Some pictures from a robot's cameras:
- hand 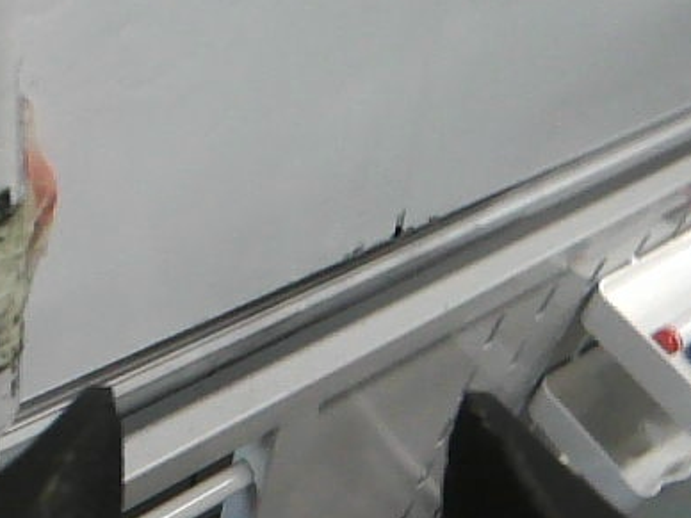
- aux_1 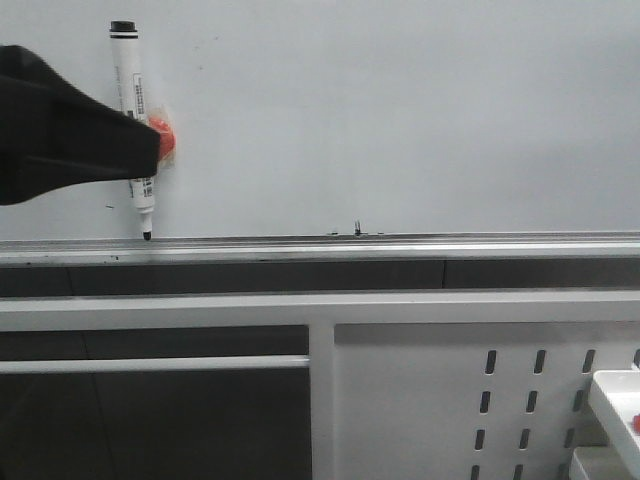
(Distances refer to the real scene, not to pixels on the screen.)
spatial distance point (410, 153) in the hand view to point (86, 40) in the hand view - 4.9 in
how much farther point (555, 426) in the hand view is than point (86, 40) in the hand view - 15.6 in
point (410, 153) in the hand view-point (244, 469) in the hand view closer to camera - Point (410, 153) in the hand view
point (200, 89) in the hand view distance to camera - 7.4 in
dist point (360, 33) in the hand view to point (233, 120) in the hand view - 1.5 in
